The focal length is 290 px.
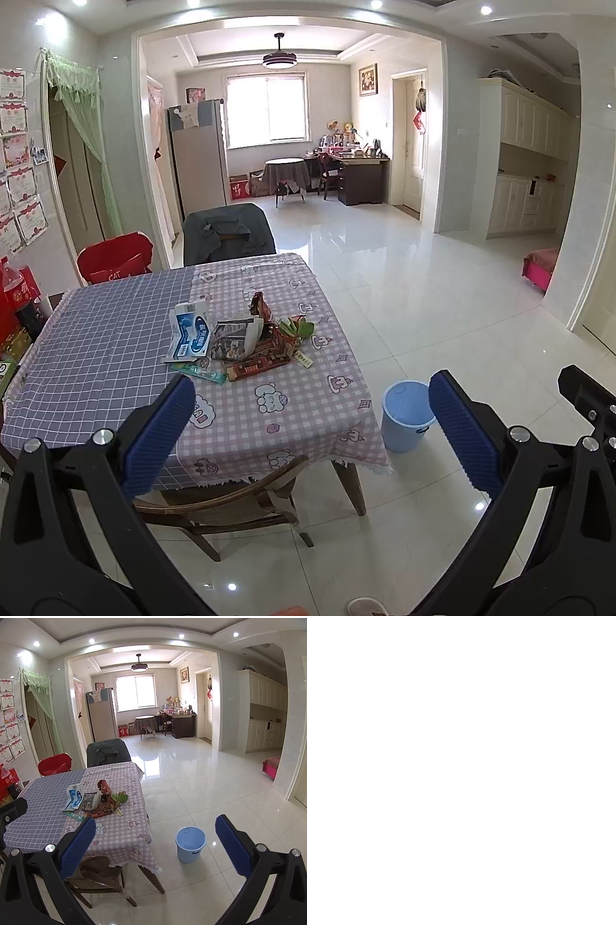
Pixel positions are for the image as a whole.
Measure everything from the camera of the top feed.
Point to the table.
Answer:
[120, 342]

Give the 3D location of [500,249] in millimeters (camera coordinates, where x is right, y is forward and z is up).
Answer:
(2310, 2910, 675)

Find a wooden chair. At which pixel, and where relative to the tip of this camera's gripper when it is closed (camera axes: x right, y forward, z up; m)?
(234, 507), offset (-0.179, 0.439, -0.457)

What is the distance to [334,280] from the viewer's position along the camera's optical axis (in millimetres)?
2451

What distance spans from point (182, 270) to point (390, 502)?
1.27m

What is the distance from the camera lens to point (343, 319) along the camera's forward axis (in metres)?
1.99

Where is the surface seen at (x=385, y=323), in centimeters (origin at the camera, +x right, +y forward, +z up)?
(52.2, 194.3, -10.7)

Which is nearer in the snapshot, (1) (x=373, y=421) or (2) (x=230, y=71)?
(1) (x=373, y=421)

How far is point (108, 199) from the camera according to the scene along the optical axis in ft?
6.79

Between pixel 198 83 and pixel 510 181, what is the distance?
5.20m

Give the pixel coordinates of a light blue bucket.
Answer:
(406,416)

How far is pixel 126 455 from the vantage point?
0.07 m

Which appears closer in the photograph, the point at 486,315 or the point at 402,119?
the point at 486,315

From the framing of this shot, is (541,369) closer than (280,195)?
Yes

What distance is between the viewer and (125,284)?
40.68 inches

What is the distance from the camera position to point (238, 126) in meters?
4.46

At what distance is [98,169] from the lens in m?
1.89

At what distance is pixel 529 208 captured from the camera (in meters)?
3.11

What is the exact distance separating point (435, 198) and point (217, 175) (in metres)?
3.01

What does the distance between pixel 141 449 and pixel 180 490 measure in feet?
2.10
